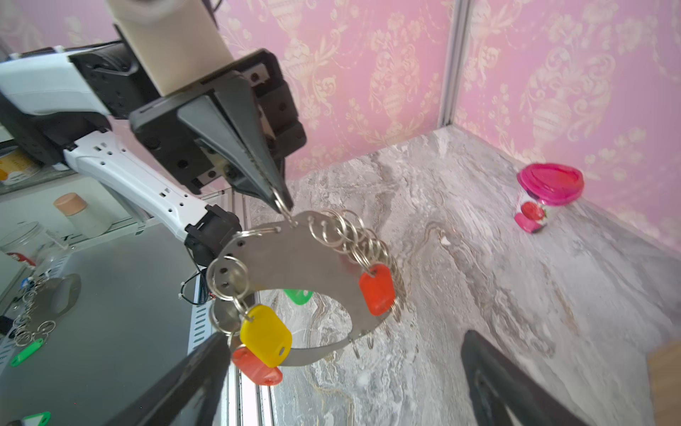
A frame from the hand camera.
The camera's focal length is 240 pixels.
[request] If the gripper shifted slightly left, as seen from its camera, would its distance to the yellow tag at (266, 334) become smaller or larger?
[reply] Smaller.
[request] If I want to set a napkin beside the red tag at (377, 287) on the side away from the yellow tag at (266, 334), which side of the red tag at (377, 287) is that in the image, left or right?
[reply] Right.
